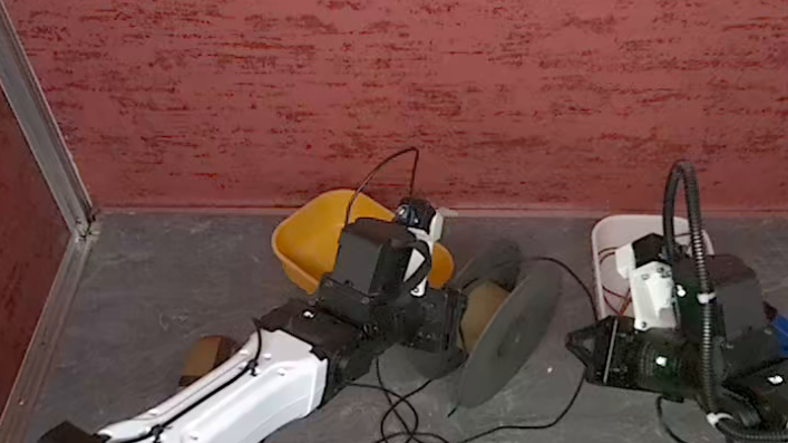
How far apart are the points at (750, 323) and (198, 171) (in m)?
0.864
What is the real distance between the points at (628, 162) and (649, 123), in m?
0.073
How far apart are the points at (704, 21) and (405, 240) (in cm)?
56.2
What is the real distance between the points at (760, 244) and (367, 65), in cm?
64.3
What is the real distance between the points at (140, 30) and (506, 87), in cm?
47.8
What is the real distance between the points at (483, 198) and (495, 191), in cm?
2.1
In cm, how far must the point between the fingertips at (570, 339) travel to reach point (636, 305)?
10.7
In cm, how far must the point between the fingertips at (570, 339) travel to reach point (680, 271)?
19.4
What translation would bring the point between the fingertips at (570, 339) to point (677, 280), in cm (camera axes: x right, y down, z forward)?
5.6, -5.9, -17.9
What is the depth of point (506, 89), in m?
1.085
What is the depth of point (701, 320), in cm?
63.2
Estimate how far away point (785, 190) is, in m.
1.241
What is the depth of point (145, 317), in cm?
112.8
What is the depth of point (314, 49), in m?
1.042
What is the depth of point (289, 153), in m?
1.186
